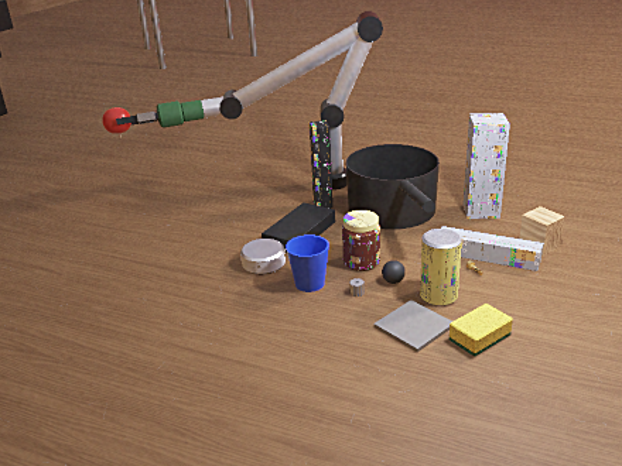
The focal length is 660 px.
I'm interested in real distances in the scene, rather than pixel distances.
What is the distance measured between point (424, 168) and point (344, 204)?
0.651ft

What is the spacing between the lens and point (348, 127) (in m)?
1.94

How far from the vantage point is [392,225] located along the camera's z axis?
1.38 meters

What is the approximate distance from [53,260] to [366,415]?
2.504 ft

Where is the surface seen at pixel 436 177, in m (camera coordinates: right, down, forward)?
(0.264, -0.118, 1.378)

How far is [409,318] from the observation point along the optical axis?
3.589 ft

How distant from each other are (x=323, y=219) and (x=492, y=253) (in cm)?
35.3

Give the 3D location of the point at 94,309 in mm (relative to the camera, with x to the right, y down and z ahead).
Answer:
(-387, 137, 1179)

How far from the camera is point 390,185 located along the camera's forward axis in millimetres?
1330

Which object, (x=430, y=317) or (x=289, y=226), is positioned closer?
(x=430, y=317)

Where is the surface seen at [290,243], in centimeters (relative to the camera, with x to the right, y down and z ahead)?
(-3.7, 1.9, 119.2)

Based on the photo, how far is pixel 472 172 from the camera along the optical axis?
1352 mm

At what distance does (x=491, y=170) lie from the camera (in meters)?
1.35

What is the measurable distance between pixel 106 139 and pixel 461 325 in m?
1.32

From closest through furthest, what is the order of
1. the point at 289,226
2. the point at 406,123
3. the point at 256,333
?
the point at 256,333
the point at 289,226
the point at 406,123

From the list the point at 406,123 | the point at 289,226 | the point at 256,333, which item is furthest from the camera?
the point at 406,123

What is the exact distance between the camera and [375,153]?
59.04 inches

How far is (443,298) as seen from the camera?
1120 millimetres

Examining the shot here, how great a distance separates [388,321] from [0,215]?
38.41 inches

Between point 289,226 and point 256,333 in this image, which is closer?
point 256,333

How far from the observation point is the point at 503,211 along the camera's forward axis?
1.43 meters

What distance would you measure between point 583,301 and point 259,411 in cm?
59.1
